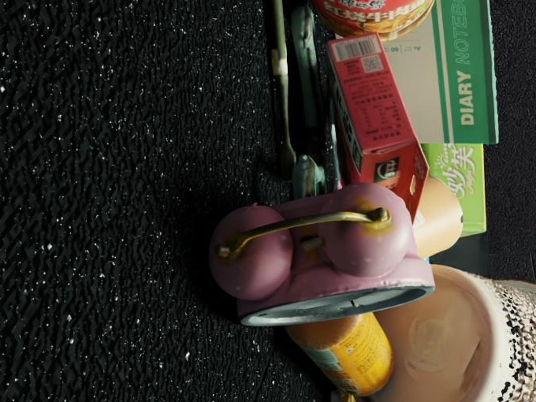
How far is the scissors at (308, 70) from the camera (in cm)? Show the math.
Opposite edges: (307, 4), (309, 196)
Physical span parallel to the image plane ≈ 14.4 cm
Span in the image = √((309 − 307)² + (196 − 4)²) = 192 px
Focal length ≈ 720 px
Depth = focal length × physical span ÷ span in the image = 720 × 14.4 ÷ 192 = 54.0 cm
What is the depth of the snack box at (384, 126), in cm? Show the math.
Opposite edges: (373, 34), (412, 218)
Physical span parallel to the image plane ≈ 15.1 cm
Span in the image = √((412 − 373)² + (218 − 34)²) = 188 px
Depth = focal length × physical span ÷ span in the image = 720 × 15.1 ÷ 188 = 57.8 cm
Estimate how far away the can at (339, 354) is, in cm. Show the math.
Opposite edges: (289, 336), (387, 336)
Physical span parallel to the image plane ≈ 7.5 cm
Span in the image = 387 − 289 = 98 px
Depth = focal length × physical span ÷ span in the image = 720 × 7.5 ÷ 98 = 55.1 cm
